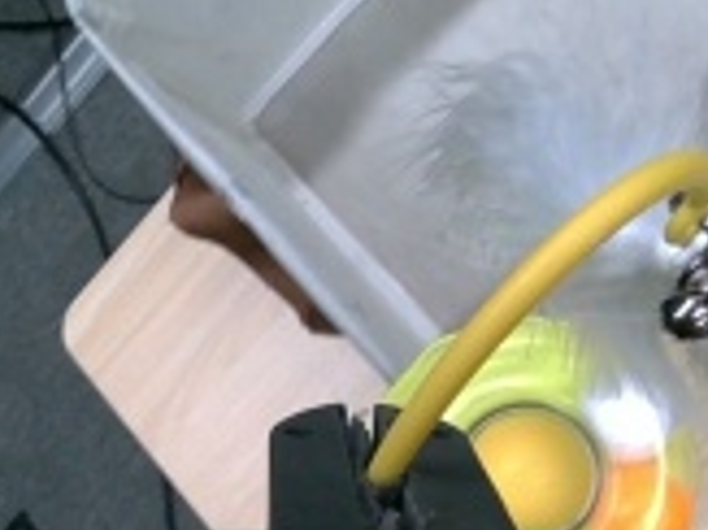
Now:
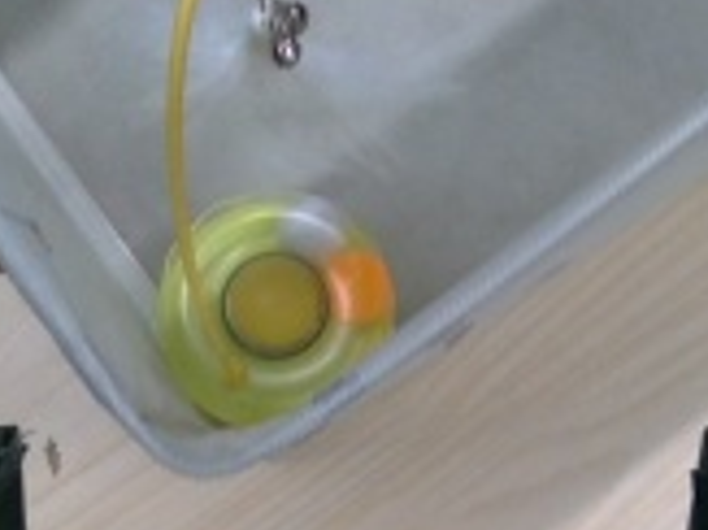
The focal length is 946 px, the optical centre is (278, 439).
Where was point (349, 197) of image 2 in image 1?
hidden
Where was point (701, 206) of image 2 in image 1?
out of view
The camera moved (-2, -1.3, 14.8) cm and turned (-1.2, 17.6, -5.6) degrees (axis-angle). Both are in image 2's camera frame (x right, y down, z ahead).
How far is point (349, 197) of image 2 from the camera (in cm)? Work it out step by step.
Match in image 1: hidden, so can't triangulate
Depth by eye ≈ 38.7 cm
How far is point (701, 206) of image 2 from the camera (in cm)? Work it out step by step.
Match in image 1: out of view, so can't triangulate
Depth by eye ≈ 37.7 cm
